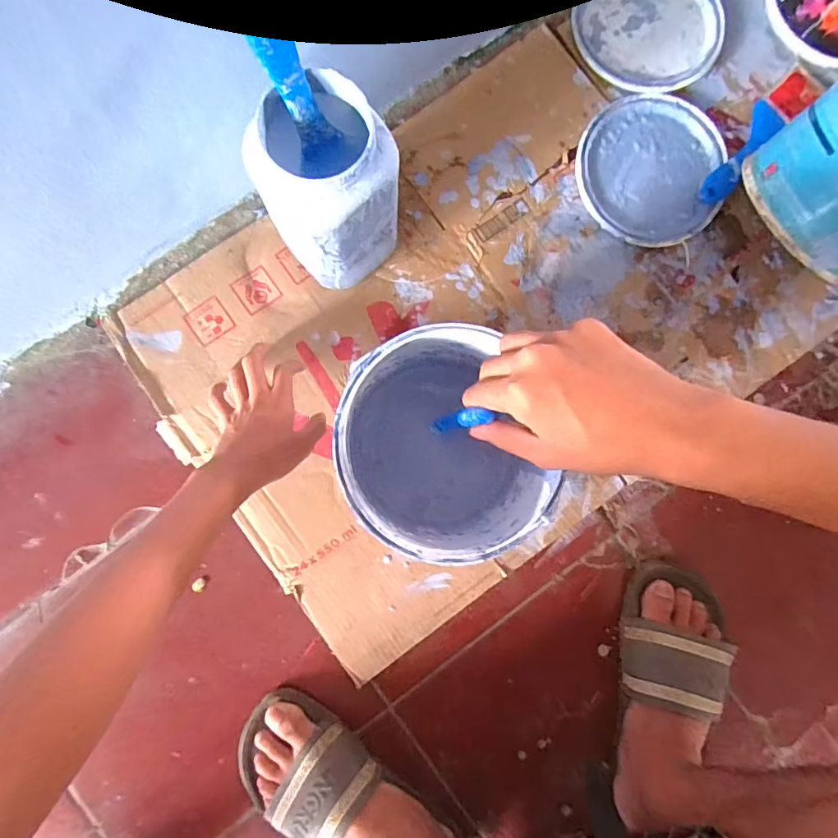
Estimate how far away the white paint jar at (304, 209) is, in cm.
44.9
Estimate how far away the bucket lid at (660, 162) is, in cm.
56.5
